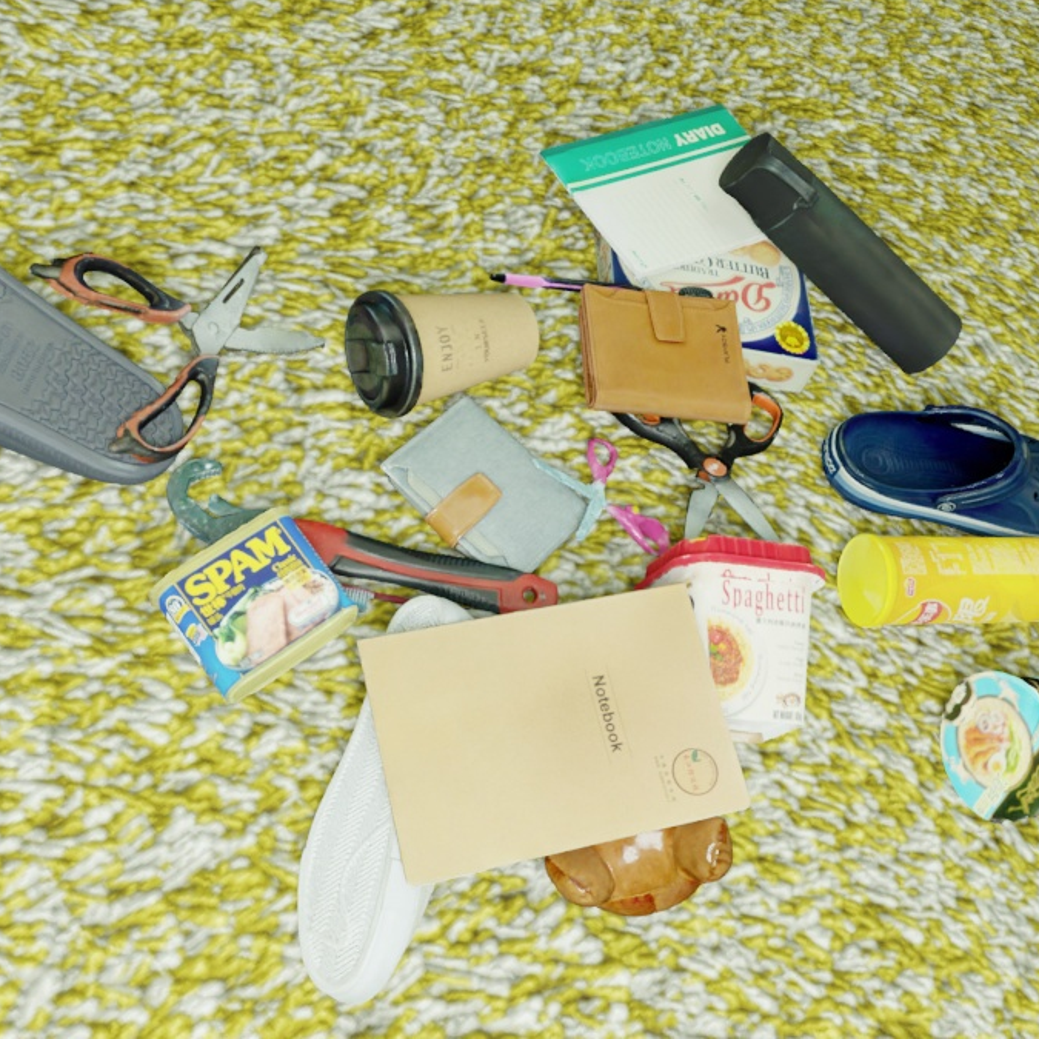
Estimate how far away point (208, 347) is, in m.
0.961
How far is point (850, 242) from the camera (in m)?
1.151
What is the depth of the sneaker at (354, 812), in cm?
85.7
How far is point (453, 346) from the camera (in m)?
0.992
